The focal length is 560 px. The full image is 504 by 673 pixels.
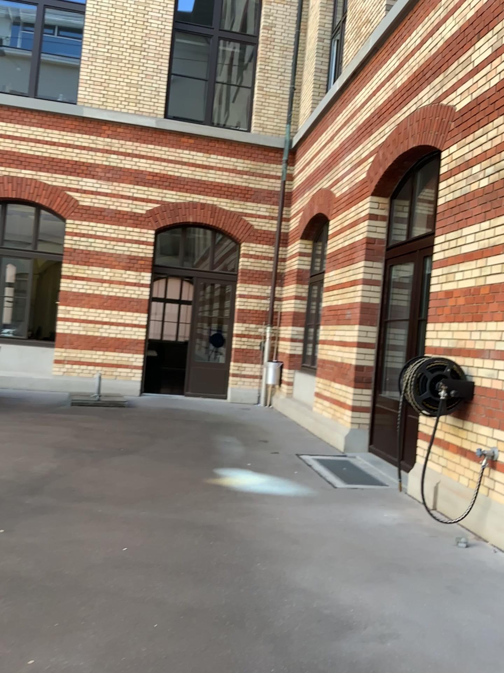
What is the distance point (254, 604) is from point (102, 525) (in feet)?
4.52

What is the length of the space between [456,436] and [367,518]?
100cm

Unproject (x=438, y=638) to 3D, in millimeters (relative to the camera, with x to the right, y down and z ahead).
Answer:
(853, 1399, 2590)

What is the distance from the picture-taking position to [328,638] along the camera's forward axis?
8.35 feet

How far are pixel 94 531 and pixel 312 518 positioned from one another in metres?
1.57

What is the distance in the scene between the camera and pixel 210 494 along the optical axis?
4.61m

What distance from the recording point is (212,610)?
2727 millimetres

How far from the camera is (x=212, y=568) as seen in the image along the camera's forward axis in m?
3.19

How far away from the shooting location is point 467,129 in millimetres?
4730

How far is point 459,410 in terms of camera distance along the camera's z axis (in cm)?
453

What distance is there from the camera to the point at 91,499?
167 inches

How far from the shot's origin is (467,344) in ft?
14.8

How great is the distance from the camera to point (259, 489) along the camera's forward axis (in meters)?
4.87

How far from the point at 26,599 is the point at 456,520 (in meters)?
3.03

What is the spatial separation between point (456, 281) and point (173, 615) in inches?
133

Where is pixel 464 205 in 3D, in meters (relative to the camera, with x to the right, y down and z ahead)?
(1.74, -1.06, 4.63)

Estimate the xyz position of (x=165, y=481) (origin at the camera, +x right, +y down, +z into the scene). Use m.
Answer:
(-0.76, 1.27, 4.86)
